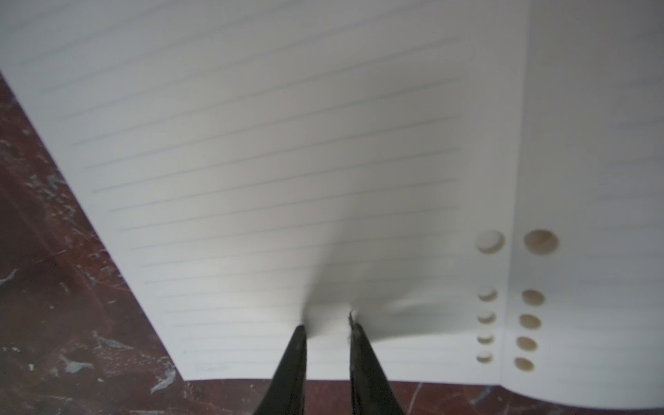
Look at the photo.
The spot at pixel column 58, row 32 sits 68 millimetres from the camera.
For the spot at pixel column 540, row 196 versus the spot at pixel column 187, row 318, the deeper object is the spot at pixel column 187, row 318.
In terms of distance to the camera, between the spot at pixel column 244, row 261 and the spot at pixel column 166, row 352 the larger belongs to the spot at pixel column 166, row 352.
Along the camera's viewing axis, the spot at pixel column 592, row 192 is 61 millimetres out.
Between the spot at pixel column 58, row 32 and the spot at pixel column 540, row 196, the distance is 144 millimetres.
From the lens, the spot at pixel column 350, row 183 is about 71 millimetres away.
The actual distance between the spot at pixel column 187, row 318 and the spot at pixel column 244, row 261 is close to 47 millimetres.
